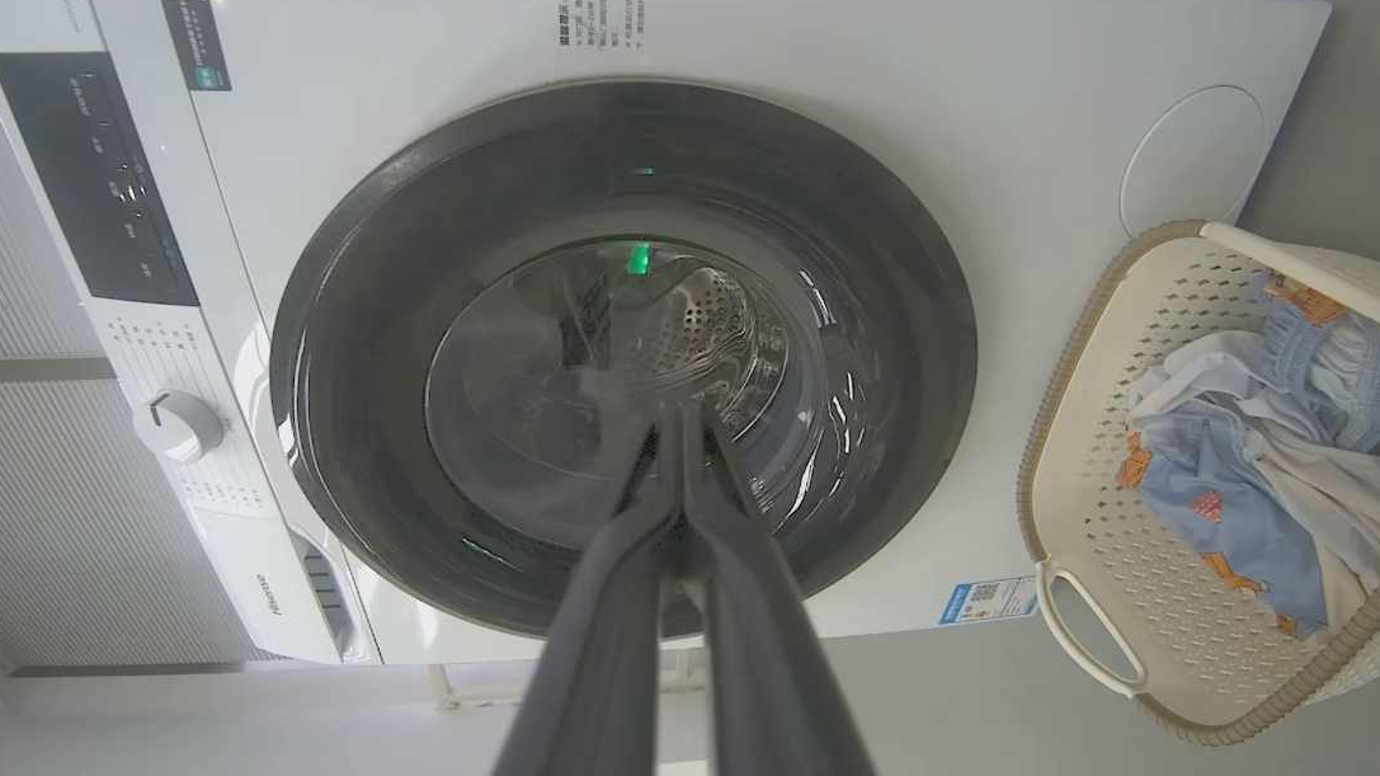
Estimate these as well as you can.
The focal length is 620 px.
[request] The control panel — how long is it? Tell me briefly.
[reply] Around 0.149 meters long.
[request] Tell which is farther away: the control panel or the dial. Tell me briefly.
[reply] The dial is deeper.
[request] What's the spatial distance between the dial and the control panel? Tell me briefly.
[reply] Estimated: 0.169 meters.
